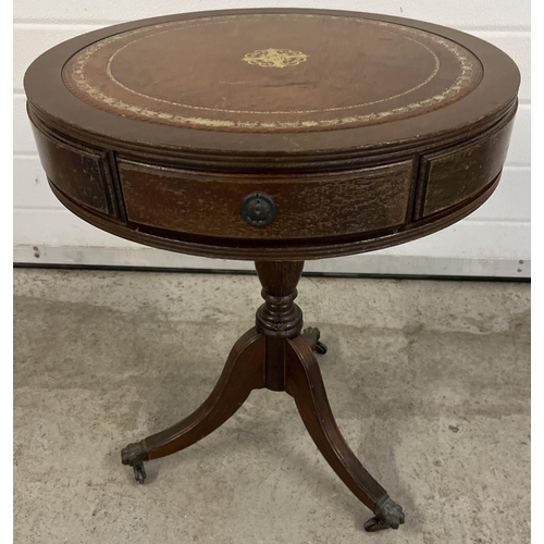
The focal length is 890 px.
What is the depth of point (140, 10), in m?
1.462
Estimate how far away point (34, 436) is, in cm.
130.1
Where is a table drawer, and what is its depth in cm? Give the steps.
Location: (285, 192)
Edge pixels: (124, 198), (407, 202)
Size in pixels = sqrt((407 - 124)**2 + (202 - 198)**2) = 283 px
True size ~ 26.1 cm
Distance = focal length * true size / size in pixels = 890 * 26.1 / 283 = 82.1 cm
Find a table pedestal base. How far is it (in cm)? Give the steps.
Location: (274, 372)
Edge pixels: (235, 344), (387, 527)
Size in pixels = sqrt((387 - 235)**2 + (527 - 344)**2) = 238 px
True size ~ 30.7 cm
Distance = focal length * true size / size in pixels = 890 * 30.7 / 238 = 114.8 cm
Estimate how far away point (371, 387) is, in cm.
138.7
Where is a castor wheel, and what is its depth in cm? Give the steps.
Location: (135, 459)
Edge pixels: (131, 444), (143, 482)
Size in pixels = sqrt((143 - 131)**2 + (482 - 444)**2) = 40 px
True size ~ 5.4 cm
Distance = focal length * true size / size in pixels = 890 * 5.4 / 40 = 120.2 cm
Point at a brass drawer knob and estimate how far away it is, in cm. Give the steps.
Location: (258, 209)
Edge pixels: (242, 204), (274, 214)
Size in pixels = sqrt((274 - 242)**2 + (214 - 204)**2) = 34 px
True size ~ 3.1 cm
Distance = focal length * true size / size in pixels = 890 * 3.1 / 34 = 81.1 cm
